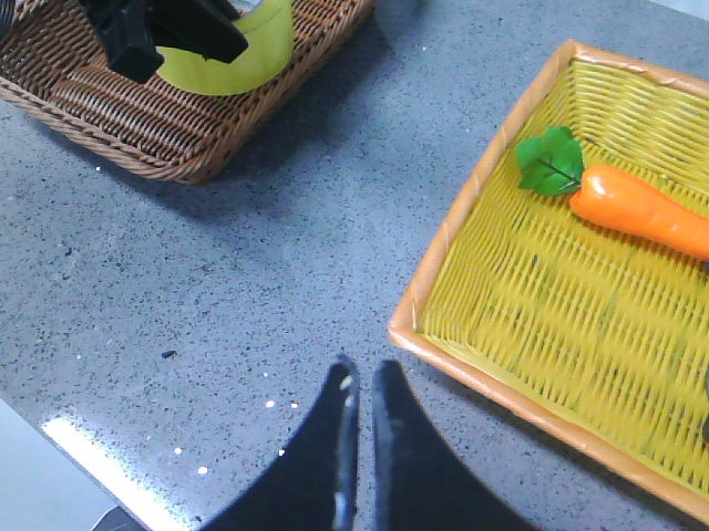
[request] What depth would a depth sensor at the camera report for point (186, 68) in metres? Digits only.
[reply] 0.368
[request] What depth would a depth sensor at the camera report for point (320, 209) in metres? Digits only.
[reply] 0.417
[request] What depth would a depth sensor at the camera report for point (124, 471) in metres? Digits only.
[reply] 0.319
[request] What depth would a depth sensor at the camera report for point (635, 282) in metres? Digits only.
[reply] 0.371
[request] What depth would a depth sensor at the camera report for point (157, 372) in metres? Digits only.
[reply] 0.350
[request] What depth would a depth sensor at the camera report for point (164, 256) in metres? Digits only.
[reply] 0.396
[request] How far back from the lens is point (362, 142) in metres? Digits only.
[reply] 0.452
